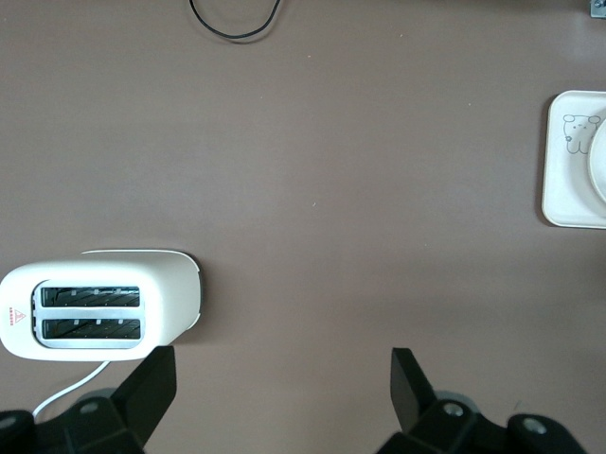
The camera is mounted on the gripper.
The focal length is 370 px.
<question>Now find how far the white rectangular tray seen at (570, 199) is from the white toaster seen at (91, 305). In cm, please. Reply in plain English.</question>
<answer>The 3D distance between the white toaster seen at (91, 305) and the white rectangular tray seen at (570, 199) comes to 74.4 cm.</answer>
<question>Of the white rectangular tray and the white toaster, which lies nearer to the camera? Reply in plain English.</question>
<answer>Comparing the white rectangular tray with the white toaster, the nearer to the camera is the white toaster.</answer>
